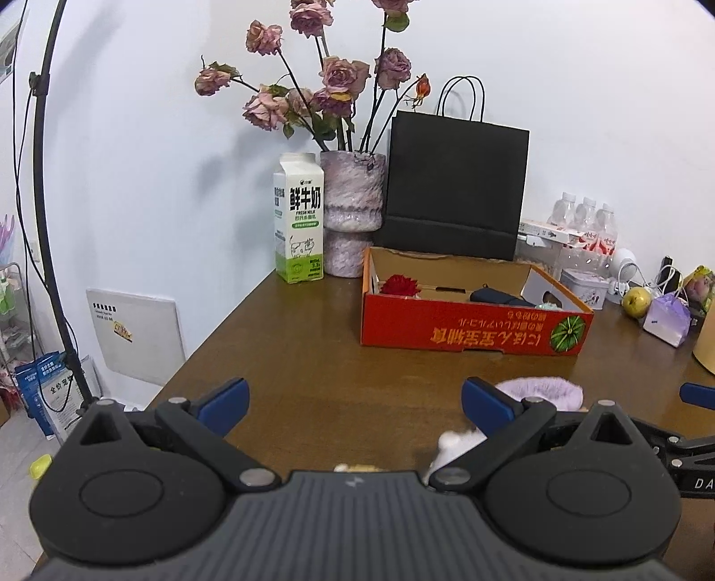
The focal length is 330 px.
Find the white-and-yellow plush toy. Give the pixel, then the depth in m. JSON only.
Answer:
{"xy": [454, 443], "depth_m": 0.205}

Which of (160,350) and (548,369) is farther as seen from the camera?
(160,350)

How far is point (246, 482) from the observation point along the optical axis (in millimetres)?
57

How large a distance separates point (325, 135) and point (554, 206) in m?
0.523

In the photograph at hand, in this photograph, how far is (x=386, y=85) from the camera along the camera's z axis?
1.483 feet

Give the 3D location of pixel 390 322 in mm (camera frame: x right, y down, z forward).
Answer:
(41, 30, 396)

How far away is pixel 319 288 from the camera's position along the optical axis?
1.921 ft

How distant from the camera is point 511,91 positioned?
1.842 ft

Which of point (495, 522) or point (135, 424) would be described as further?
point (135, 424)

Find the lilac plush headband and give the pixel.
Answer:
(543, 391)

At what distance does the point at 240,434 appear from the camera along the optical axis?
0.860ft

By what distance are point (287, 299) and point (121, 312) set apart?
0.729m

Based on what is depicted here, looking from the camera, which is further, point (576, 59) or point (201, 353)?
point (576, 59)

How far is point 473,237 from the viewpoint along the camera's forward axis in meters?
0.584

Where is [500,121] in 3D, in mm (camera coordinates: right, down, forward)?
(308, -376, 594)

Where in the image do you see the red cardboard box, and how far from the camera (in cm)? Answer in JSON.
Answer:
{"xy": [474, 329], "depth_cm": 39.3}

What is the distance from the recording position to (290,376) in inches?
13.81

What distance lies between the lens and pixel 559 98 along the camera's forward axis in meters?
0.545

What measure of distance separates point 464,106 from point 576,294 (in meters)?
0.452

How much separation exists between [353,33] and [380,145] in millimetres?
273

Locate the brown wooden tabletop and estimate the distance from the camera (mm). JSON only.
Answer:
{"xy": [291, 353], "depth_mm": 390}
